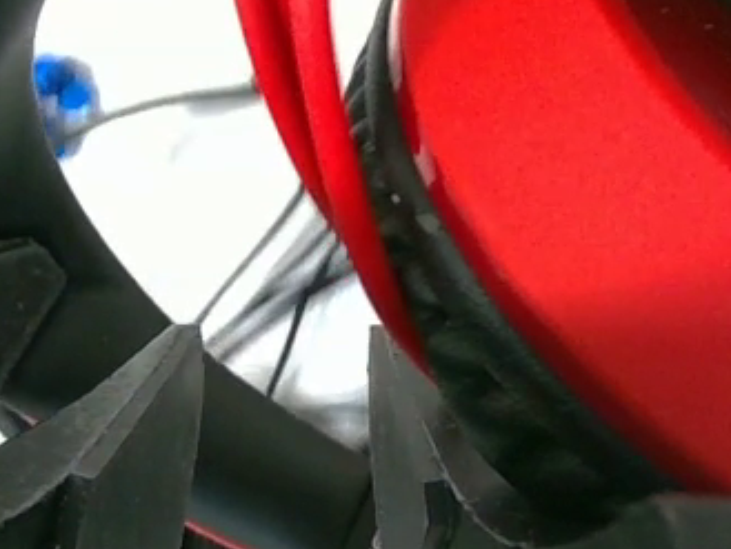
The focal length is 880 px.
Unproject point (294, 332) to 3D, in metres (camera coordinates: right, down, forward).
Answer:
(-0.023, 0.018, 0.280)

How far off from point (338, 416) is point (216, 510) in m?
0.101

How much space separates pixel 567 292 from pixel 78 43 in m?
0.241

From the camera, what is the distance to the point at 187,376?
13.8 cm

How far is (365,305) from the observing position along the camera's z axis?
27.4 centimetres

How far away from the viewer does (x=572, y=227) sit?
0.078 metres

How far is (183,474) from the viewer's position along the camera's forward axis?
13.8 centimetres

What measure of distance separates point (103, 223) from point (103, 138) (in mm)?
29

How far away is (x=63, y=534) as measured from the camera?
0.245ft

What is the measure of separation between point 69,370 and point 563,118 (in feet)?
0.412

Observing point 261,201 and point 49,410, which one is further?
point 261,201

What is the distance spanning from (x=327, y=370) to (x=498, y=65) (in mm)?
208

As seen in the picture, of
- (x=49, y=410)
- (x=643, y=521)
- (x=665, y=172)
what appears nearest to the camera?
(x=643, y=521)

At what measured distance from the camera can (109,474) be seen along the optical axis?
89mm

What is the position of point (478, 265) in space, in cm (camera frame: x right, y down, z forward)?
(1.0, -0.1, 8.0)

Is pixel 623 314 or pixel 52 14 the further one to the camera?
pixel 52 14

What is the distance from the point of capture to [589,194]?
0.257ft

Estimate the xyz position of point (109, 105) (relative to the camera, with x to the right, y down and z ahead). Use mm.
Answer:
(-84, -55, 280)

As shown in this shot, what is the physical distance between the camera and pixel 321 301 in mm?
277

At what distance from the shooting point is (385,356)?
128 millimetres

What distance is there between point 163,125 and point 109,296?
11.2cm

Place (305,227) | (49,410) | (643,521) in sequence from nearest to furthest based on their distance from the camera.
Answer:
(643,521) → (49,410) → (305,227)

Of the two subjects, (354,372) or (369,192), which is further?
(354,372)
